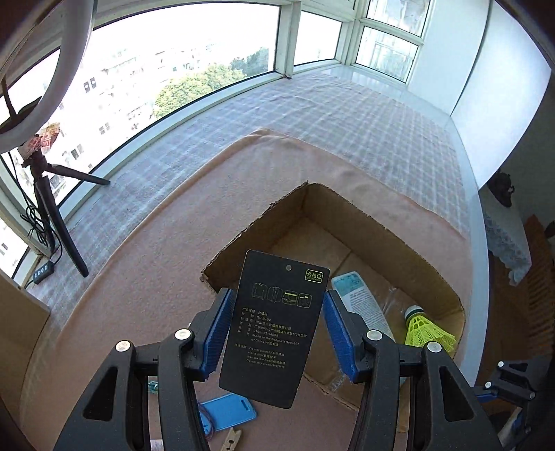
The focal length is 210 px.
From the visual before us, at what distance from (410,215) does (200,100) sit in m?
0.581

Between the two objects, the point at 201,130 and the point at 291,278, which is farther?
the point at 201,130

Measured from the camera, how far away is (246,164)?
362 millimetres

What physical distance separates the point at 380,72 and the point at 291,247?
1.407 metres

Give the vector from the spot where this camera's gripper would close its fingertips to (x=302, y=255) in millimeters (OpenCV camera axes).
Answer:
(33, -9, 141)

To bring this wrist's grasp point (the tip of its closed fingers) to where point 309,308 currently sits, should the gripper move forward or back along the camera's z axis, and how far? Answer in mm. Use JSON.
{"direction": "back", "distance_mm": 25}

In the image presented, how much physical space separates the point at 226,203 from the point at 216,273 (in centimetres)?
13.9

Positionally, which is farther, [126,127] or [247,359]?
[126,127]

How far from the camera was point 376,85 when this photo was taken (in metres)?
0.782

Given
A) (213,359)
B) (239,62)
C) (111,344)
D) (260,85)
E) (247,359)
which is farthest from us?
(260,85)

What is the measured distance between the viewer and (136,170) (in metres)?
0.347

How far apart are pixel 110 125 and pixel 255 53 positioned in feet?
1.727

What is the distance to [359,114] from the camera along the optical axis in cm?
53.2

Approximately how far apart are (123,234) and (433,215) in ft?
1.785

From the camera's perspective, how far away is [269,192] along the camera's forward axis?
32.8 centimetres

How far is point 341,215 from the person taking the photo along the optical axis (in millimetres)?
259

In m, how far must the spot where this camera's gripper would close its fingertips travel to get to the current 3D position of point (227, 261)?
0.097

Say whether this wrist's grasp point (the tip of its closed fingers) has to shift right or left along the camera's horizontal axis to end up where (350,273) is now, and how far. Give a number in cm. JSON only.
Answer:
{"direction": "right", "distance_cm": 8.8}

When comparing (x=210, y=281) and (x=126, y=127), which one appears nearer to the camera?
(x=210, y=281)

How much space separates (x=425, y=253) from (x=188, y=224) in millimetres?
369

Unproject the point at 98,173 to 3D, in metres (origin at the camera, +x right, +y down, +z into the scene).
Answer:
(-0.380, -0.131, 0.323)

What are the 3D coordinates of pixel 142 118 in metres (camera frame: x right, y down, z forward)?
(-0.309, -0.269, 0.365)

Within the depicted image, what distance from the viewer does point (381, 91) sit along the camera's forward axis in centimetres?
72.7

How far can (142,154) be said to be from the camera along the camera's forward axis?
0.375m

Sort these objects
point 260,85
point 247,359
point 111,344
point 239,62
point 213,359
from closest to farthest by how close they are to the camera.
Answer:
1. point 213,359
2. point 247,359
3. point 111,344
4. point 239,62
5. point 260,85

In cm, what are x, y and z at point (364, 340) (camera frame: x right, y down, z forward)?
(3.4, 4.1, 7.1)

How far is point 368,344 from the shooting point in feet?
0.226
